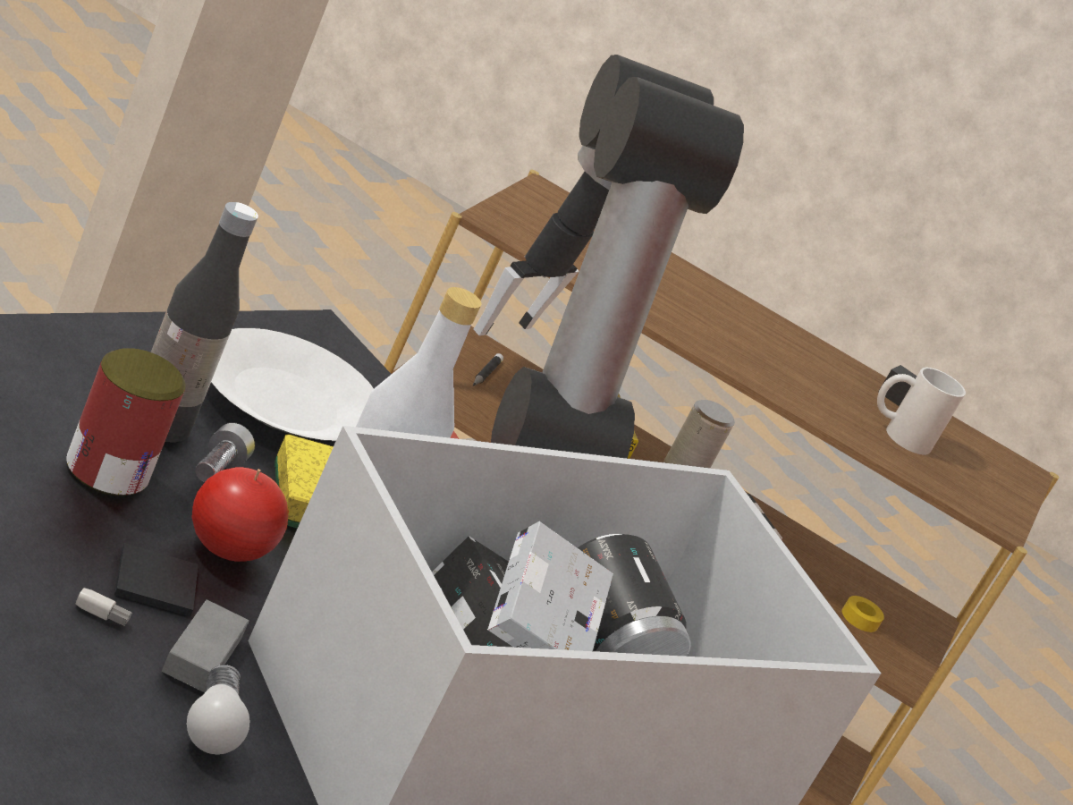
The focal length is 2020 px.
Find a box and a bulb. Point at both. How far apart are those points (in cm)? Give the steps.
Box: at (205, 645), depth ≈ 159.0 cm
Bulb: at (219, 713), depth ≈ 149.6 cm
Difference across the image ≈ 4.7 cm
Depth difference = 159.0 - 149.6 = 9.4 cm
Distance = sqrt(difference across the image^2 + depth difference^2) = sqrt(4.7^2 + 9.4^2) = 10.5 cm
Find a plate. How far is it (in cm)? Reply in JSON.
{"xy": [291, 383], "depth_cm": 202.3}
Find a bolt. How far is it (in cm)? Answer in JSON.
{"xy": [226, 450], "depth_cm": 182.6}
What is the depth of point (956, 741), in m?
3.85
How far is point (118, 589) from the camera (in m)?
1.63
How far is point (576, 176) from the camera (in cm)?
488.4
